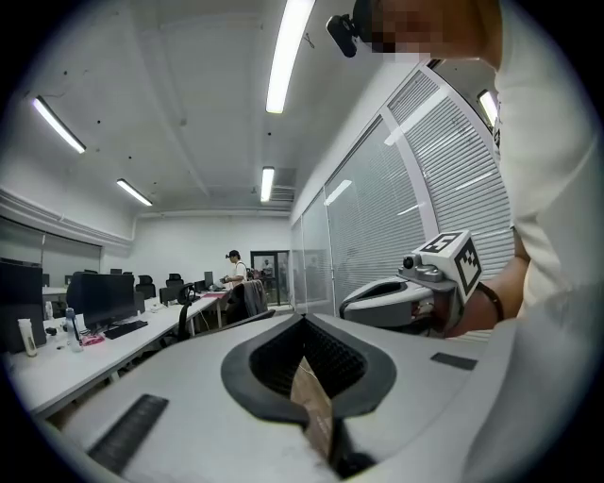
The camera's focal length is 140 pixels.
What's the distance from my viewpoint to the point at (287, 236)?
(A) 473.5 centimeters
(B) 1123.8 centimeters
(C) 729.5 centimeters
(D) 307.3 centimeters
A
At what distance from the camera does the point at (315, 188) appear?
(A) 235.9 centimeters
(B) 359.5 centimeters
A
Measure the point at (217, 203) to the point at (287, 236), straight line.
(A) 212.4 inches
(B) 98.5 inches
B
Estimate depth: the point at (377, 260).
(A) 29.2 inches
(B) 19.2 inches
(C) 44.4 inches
C
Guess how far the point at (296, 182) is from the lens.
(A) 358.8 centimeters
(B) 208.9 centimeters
A
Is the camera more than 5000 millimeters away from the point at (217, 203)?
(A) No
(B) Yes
A
